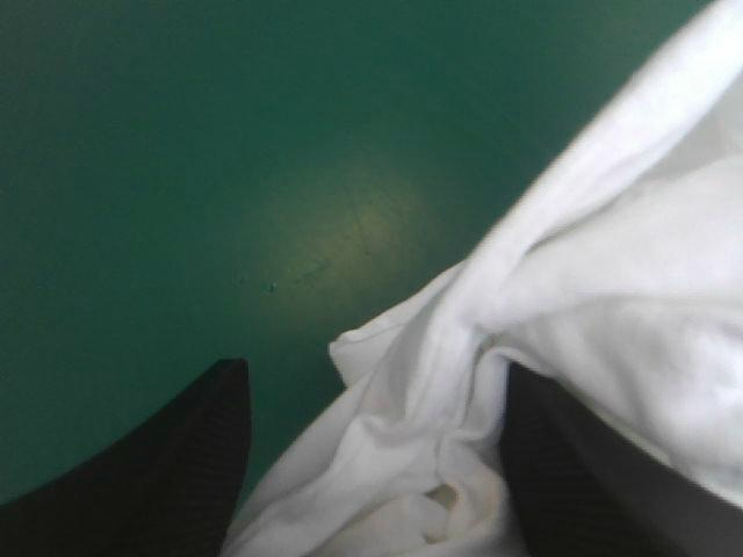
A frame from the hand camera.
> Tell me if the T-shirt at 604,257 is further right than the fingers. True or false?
True.
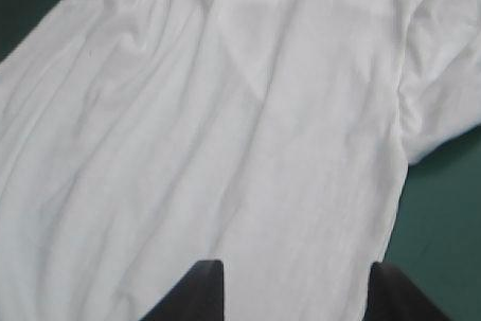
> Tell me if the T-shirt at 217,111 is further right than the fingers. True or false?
False.
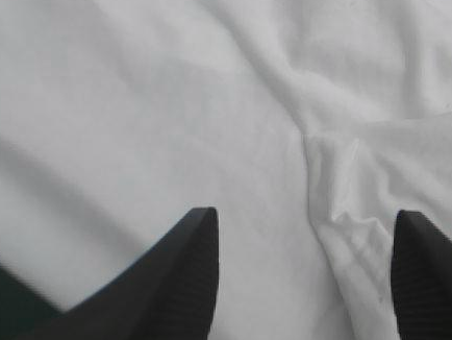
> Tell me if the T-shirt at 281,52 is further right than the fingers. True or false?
False.
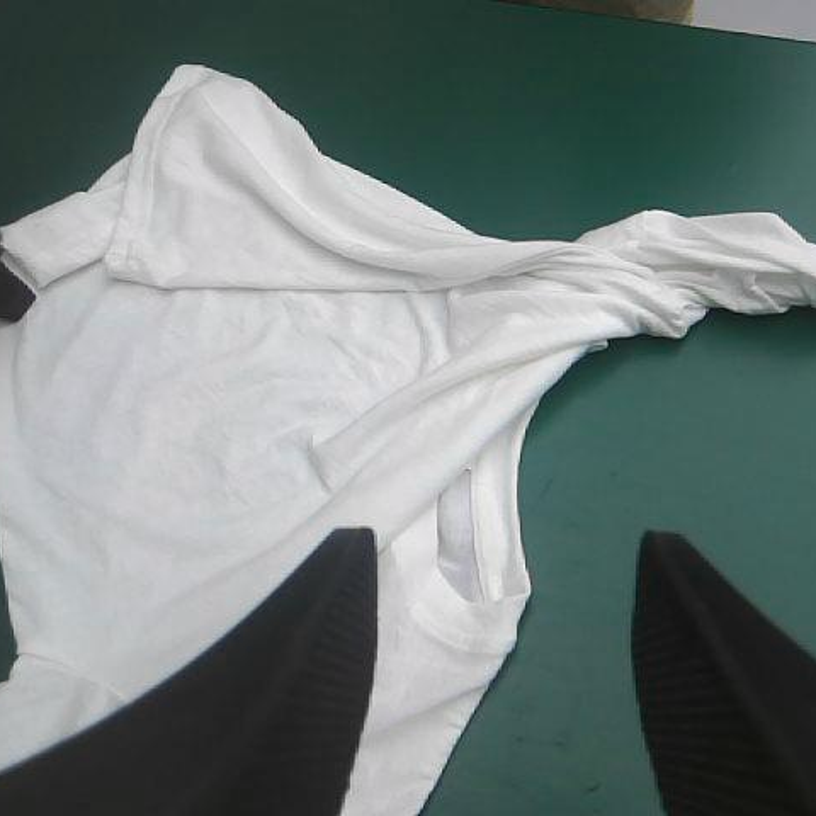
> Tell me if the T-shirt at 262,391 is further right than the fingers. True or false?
False.
